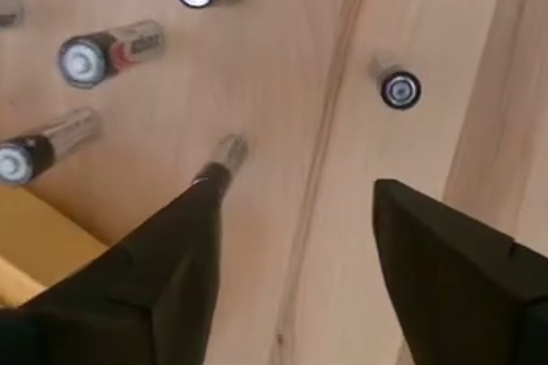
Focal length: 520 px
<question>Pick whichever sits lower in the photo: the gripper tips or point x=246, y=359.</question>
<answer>point x=246, y=359</answer>
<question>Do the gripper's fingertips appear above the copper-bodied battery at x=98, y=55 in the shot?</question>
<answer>no</answer>
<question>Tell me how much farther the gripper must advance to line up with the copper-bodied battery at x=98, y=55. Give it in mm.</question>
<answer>43 millimeters</answer>
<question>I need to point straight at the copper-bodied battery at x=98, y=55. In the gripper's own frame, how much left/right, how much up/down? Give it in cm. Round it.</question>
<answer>5 centimeters to the left, 2 centimeters up</answer>
